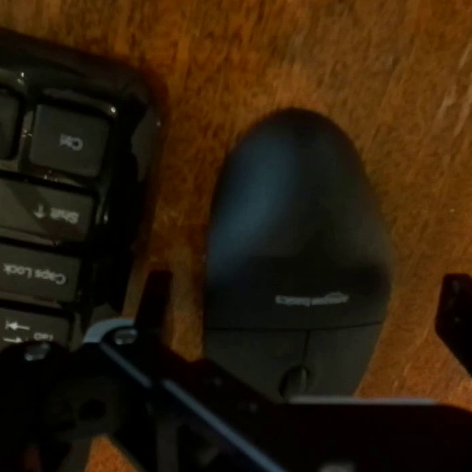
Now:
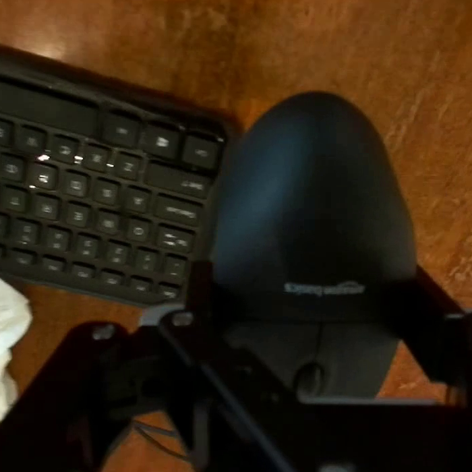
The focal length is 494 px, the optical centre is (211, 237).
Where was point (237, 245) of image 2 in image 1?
moved
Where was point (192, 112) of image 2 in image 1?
[46, 56]
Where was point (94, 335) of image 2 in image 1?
on the gripper
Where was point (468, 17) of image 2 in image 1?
out of view
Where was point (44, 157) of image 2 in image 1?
out of view
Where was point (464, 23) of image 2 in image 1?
out of view
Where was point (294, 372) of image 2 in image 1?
moved
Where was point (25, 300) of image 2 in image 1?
out of view
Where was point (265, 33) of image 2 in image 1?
out of view
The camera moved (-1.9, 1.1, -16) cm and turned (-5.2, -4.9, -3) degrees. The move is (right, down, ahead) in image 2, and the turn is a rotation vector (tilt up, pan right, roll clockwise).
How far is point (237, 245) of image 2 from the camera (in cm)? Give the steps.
Match in image 1: it moved, so can't triangulate
Estimated depth ≈ 13.7 cm
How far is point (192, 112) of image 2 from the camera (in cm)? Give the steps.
Match in image 1: (46, 56)
Lens distortion: small
Without the rotation = (46, 56) rotated by (5.2, 4.9, 3) degrees = (97, 1)
Parallax in y = 1 - 112 = -111 px
Pixels from centre = 1 - 237 = -236 px
Depth = (focal length · move down - pixels from centre · move ahead) / parallax = (494 · 1.1 - (-236) · (-16)) / (-111) = (543.4 - 3776) / (-111) = -3232.6 / (-111) = 29.1 cm
